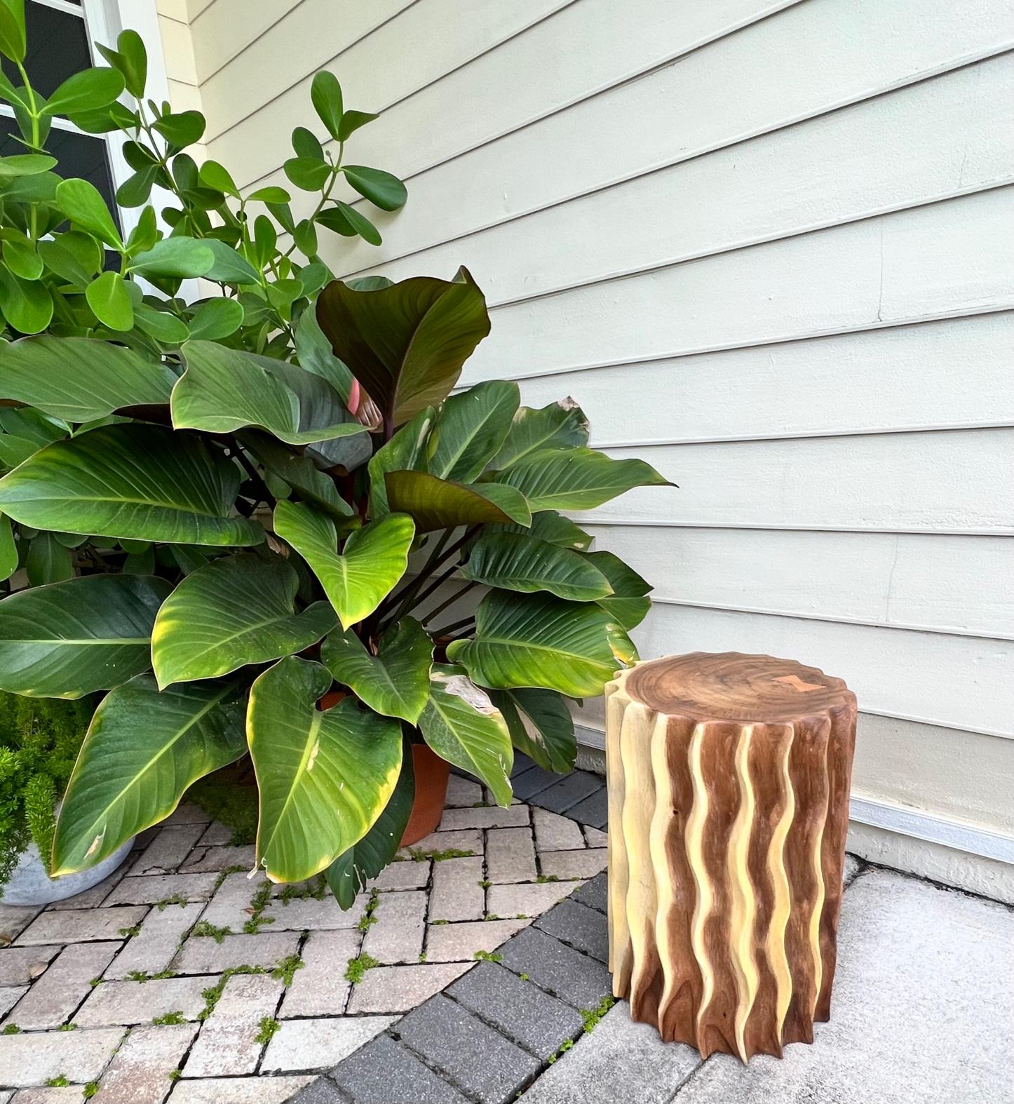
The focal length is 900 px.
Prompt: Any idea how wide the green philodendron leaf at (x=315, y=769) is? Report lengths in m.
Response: 0.19 m

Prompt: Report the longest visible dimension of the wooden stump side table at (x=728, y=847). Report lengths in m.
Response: 0.48 m

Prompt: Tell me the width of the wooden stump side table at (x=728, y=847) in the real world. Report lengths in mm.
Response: 288 mm

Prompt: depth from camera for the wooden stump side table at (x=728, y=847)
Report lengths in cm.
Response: 108 cm

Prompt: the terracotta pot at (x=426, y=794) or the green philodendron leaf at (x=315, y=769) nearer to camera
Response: The green philodendron leaf

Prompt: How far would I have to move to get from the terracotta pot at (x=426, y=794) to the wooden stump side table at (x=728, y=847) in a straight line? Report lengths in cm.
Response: 70 cm

